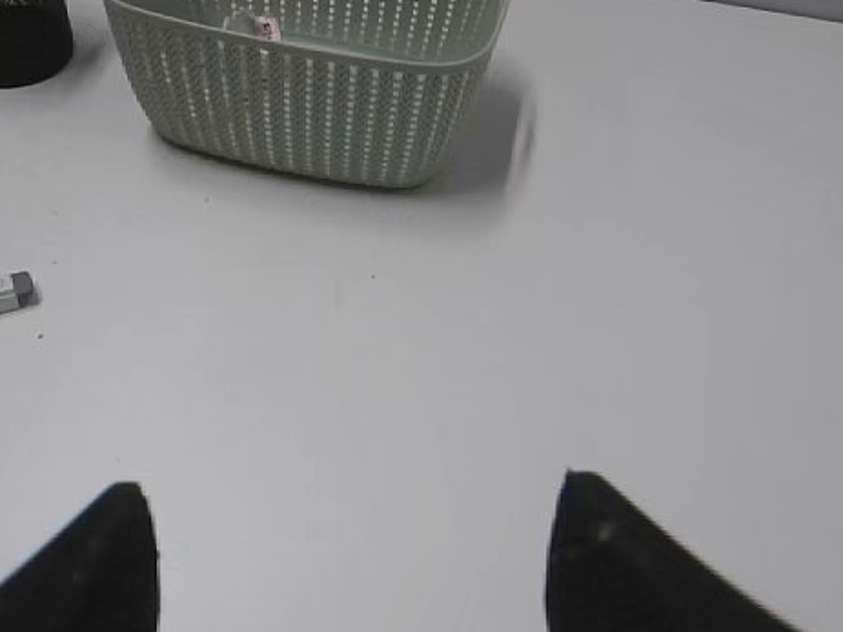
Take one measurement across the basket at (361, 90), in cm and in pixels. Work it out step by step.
True span ≈ 18.7 cm
Edges: (128, 72), (483, 72)
Apparent span = 483 - 128 = 355 px
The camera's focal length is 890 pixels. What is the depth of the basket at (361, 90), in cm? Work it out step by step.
Depth = focal length * true span / apparent span = 890 * 18.7 / 355 = 46.9 cm
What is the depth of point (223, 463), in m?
0.39
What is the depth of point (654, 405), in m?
0.43
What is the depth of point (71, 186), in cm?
49.3
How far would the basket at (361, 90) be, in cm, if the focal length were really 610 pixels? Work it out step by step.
Depth = focal length * true span / apparent span = 610 * 18.7 / 355 = 32.1 cm
